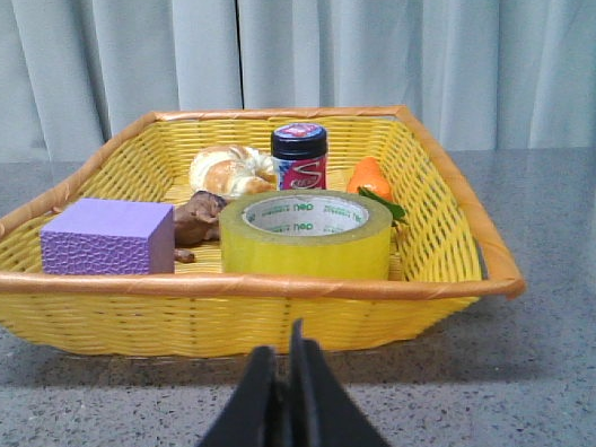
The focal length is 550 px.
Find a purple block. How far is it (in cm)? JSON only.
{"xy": [97, 236], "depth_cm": 30.6}
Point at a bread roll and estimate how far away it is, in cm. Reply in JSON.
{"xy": [226, 171], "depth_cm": 50.1}
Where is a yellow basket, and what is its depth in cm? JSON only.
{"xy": [452, 259], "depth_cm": 31.8}
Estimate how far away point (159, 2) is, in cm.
72.7
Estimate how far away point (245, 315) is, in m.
0.28
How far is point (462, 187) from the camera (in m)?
0.36
